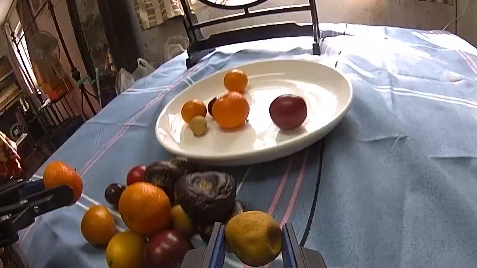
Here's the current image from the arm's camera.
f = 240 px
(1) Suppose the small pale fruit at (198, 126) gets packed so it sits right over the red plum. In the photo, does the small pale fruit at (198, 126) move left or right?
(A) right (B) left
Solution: A
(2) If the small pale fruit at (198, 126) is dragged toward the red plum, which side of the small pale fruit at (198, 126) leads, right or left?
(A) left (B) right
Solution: B
